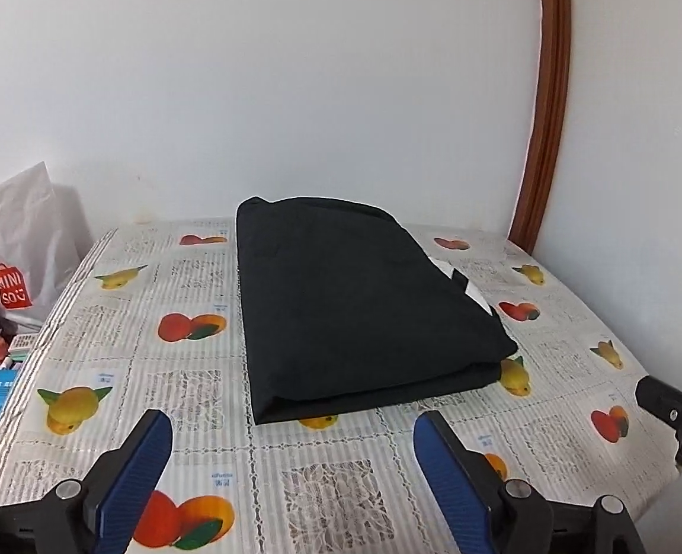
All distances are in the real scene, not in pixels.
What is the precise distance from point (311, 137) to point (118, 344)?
0.503m

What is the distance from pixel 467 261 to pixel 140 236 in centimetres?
59.9

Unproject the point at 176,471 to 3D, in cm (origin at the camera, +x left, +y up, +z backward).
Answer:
(12.3, -14.9, -22.8)

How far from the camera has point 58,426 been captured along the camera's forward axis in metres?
0.235

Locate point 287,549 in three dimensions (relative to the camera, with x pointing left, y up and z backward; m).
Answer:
(0.030, -0.181, -0.190)

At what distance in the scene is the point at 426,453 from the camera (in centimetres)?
10.1

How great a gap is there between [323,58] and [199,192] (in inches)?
13.73

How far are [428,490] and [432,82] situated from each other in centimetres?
68.8

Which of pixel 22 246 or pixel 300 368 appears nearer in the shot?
pixel 300 368

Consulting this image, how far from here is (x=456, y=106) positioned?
67.1 cm

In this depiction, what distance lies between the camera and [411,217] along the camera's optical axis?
0.778m

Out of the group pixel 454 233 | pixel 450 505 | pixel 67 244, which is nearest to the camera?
pixel 450 505

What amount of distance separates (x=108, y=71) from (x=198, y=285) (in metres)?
0.467

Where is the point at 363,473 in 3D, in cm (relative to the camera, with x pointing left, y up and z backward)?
(-2.2, -15.3, -25.6)

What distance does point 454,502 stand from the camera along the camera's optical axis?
3.03 inches

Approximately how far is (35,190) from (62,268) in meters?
0.164

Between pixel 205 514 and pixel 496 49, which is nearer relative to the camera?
pixel 205 514

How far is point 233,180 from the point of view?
65.8 centimetres

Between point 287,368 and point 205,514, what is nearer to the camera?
point 205,514

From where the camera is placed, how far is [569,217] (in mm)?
704

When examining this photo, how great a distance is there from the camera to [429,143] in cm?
70.5

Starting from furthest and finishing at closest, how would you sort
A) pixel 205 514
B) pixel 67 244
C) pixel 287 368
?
pixel 67 244 → pixel 287 368 → pixel 205 514

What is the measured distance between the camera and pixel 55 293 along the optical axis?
0.526m
